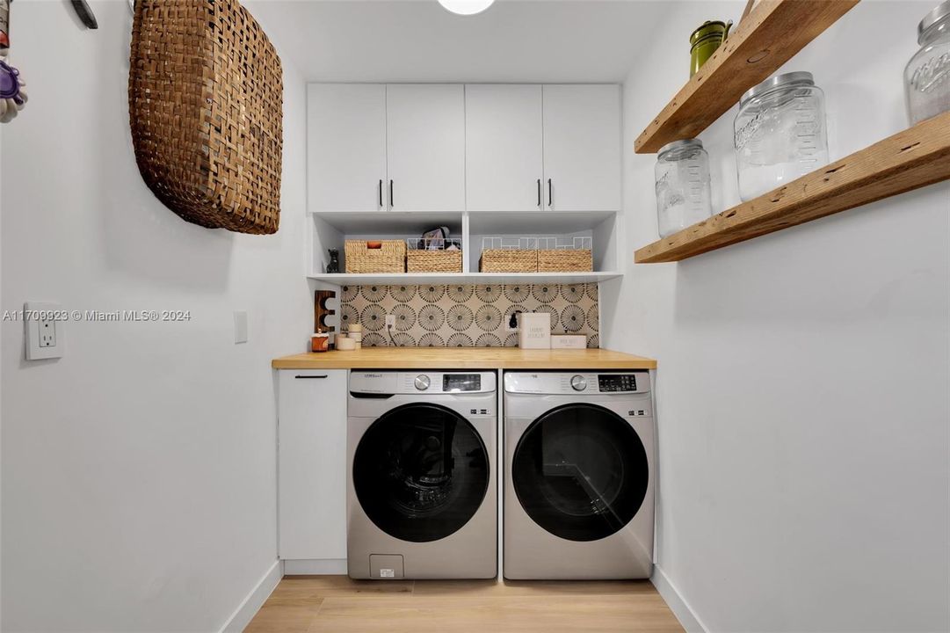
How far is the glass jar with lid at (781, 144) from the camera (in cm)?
89.7
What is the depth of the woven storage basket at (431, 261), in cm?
222.9
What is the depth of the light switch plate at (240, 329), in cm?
153.9
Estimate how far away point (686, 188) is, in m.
1.327
